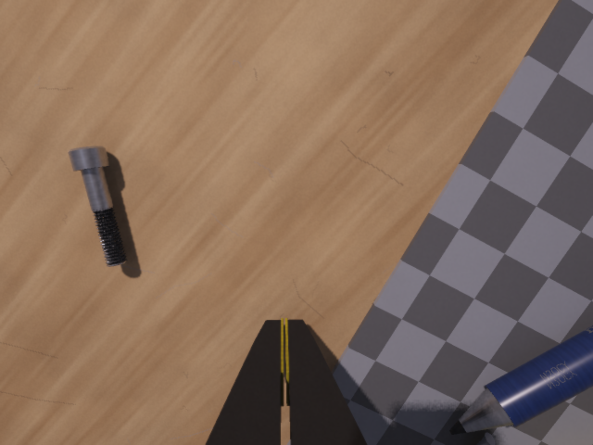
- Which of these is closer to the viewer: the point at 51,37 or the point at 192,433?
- the point at 51,37
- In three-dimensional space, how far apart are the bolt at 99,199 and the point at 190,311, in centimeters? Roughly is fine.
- 6 centimeters
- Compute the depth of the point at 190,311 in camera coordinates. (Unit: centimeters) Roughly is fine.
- 15 centimeters
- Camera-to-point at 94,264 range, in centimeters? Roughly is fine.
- 15 centimeters
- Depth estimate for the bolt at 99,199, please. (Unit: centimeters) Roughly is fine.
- 13 centimeters
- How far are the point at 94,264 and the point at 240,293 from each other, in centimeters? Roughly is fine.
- 6 centimeters
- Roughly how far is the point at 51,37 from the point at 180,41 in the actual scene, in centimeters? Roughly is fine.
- 5 centimeters
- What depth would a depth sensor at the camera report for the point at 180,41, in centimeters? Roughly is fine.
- 13 centimeters
